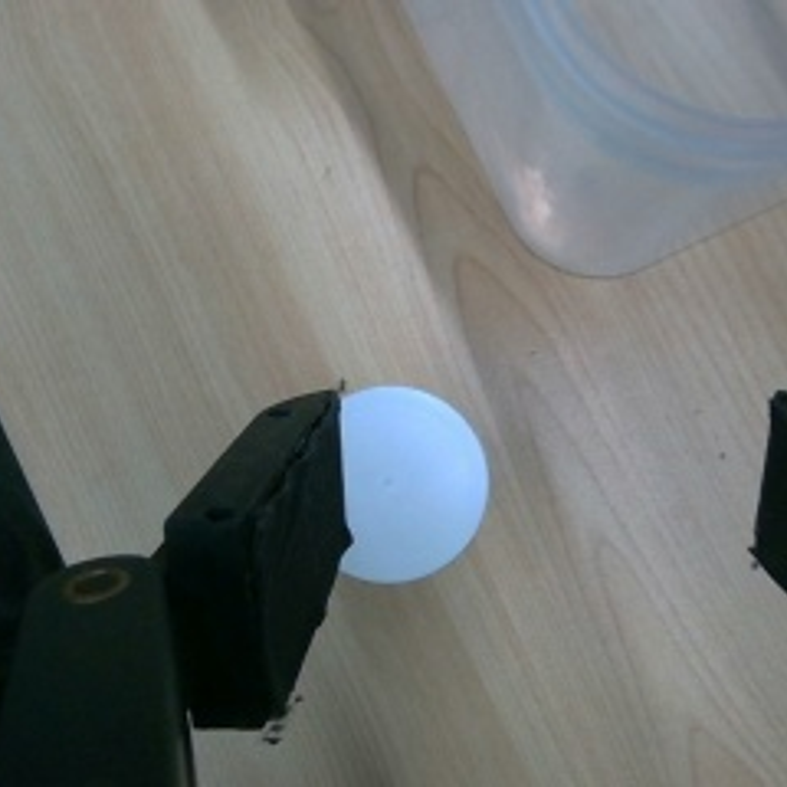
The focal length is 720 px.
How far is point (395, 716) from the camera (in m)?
0.192
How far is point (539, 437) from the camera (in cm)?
20.1
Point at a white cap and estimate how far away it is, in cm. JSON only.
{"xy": [411, 450], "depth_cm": 14.5}
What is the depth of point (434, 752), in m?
0.192
